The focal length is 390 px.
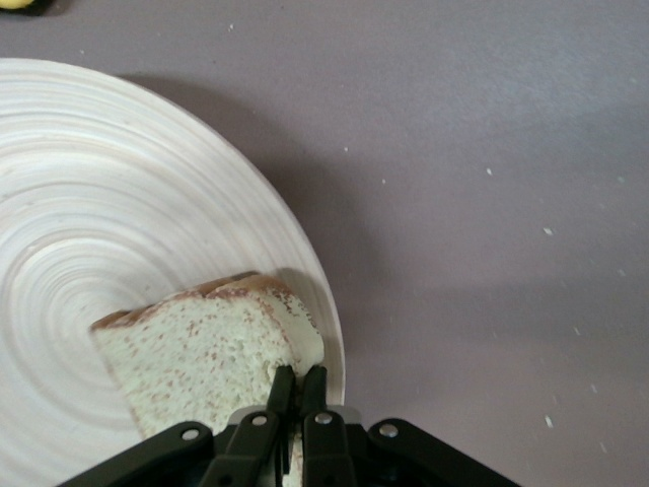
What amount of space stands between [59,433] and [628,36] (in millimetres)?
356

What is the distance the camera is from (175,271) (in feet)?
0.65

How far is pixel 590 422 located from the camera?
22.5 cm

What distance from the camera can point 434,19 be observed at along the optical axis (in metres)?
0.18

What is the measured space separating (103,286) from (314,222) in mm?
118

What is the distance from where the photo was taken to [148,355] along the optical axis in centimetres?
18.5

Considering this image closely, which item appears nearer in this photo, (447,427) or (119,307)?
(119,307)

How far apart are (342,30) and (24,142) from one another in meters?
0.16

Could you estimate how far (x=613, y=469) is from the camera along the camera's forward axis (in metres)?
0.23

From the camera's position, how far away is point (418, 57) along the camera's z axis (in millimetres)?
188

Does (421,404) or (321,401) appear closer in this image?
(321,401)

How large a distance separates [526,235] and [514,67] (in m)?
0.08

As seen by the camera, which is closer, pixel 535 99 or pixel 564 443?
pixel 535 99

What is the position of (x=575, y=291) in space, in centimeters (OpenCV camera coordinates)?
(13.2, 2.5, 20.7)

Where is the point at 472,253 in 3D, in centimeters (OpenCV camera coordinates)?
(7.7, 0.4, 20.8)

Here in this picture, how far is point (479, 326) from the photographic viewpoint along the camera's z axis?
0.22 m

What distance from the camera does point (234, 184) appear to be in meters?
0.19

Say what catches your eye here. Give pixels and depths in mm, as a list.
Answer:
- slice [203,355]: 175 mm
- plate [122,203]: 191 mm
